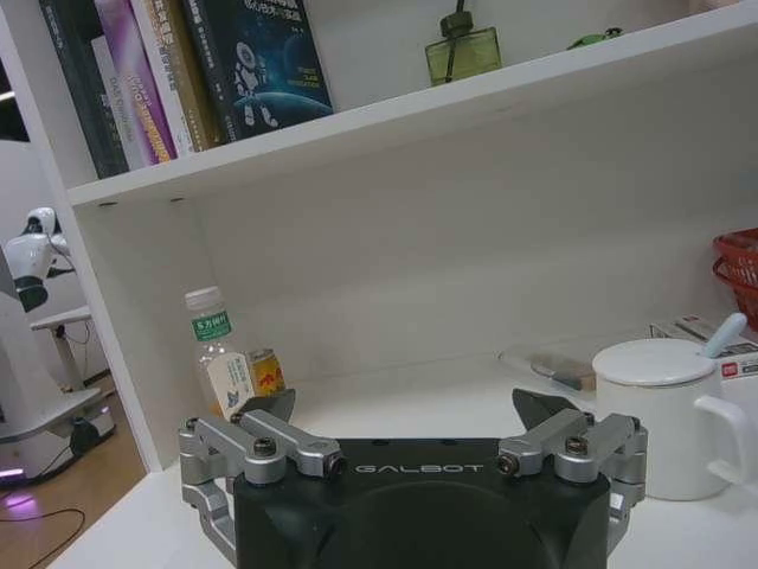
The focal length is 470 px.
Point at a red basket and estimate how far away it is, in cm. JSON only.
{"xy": [736, 269], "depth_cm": 53.3}
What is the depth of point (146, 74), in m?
0.51
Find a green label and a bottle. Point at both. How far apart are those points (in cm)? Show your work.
Green label: at (214, 326), depth ~ 52.7 cm
Bottle: at (222, 364), depth ~ 52.3 cm
Difference across the image ~ 4.3 cm
Depth difference = 52.7 - 52.3 = 0.4 cm
Total distance = sqrt(difference across the image**2 + depth difference**2) = sqrt(4.3**2 + 0.4**2) = 4.3 cm
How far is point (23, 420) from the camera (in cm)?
226.5
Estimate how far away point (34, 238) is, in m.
2.54
